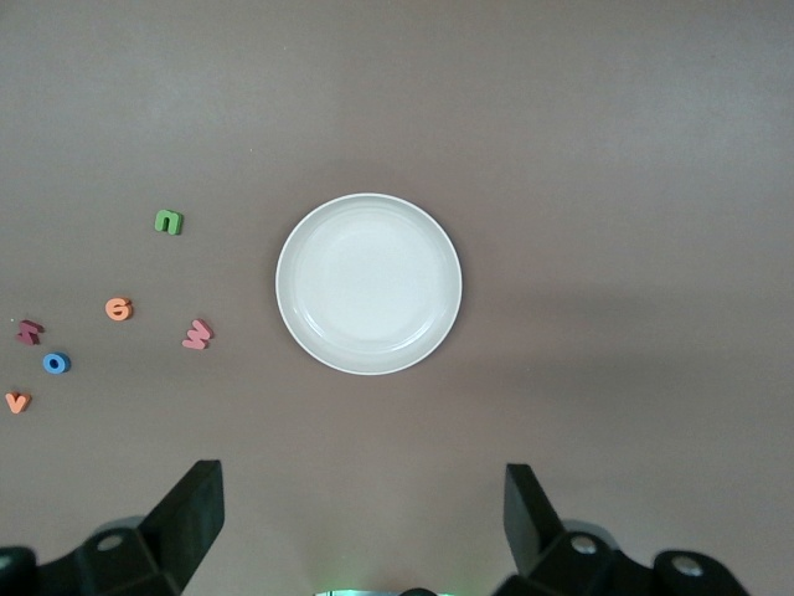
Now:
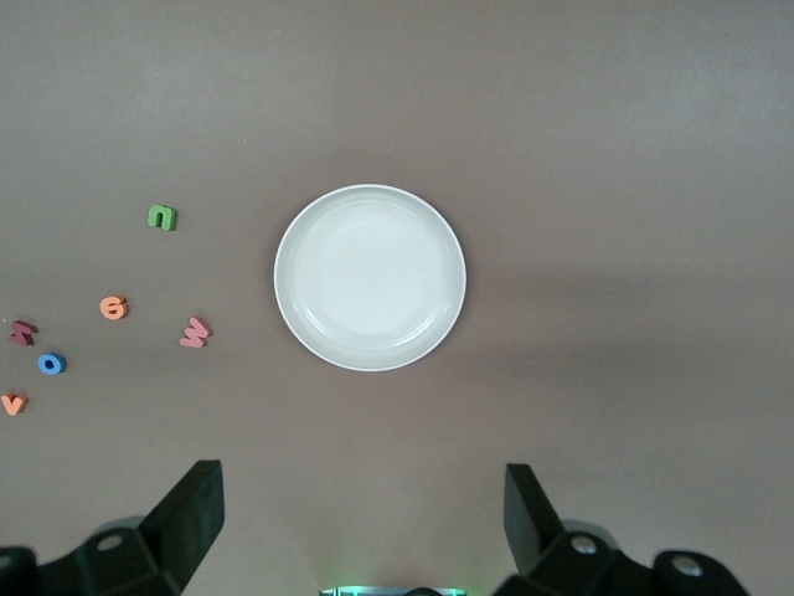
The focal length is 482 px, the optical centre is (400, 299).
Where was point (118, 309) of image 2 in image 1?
[123, 311]
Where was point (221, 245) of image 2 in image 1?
[225, 249]
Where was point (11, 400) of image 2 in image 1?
[15, 398]
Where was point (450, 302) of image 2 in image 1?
[447, 308]
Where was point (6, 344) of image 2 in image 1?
[13, 343]
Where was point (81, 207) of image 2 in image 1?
[90, 211]
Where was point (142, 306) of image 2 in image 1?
[146, 307]
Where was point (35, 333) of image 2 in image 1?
[41, 332]
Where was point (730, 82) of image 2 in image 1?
[716, 101]
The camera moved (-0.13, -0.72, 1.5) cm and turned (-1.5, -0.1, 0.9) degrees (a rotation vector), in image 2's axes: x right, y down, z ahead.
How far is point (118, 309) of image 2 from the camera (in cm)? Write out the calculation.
In image 1: (123, 311)
Lens distortion: small
With the camera's turn undone = (123, 311) rotated by (1.5, 0.1, -0.9) degrees = (124, 303)
Shift in x = 124 - 118 = 6 px, too small to triangulate
Depth: about 52.1 cm
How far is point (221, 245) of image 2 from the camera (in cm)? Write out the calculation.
In image 1: (225, 249)
Lens distortion: small
With the camera's turn undone = (225, 249) rotated by (1.5, 0.1, -0.9) degrees = (225, 239)
Shift in y = 239 - 245 = -6 px, too small to triangulate
Depth: about 51.1 cm
